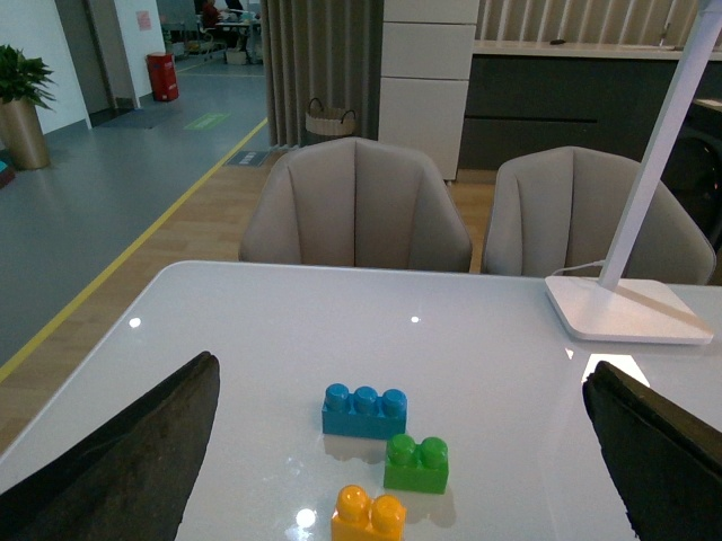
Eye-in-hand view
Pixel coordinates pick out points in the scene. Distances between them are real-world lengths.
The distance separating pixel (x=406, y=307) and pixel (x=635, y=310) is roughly 14.8 in.
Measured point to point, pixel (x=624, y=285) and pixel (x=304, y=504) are 26.1 in apart.
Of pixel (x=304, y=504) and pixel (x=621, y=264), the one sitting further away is pixel (x=621, y=264).
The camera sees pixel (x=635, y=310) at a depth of 28.9 in.
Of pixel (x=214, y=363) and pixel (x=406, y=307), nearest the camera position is pixel (x=214, y=363).
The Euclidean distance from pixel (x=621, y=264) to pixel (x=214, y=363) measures 31.8 in.
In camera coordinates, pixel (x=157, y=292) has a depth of 31.2 in.
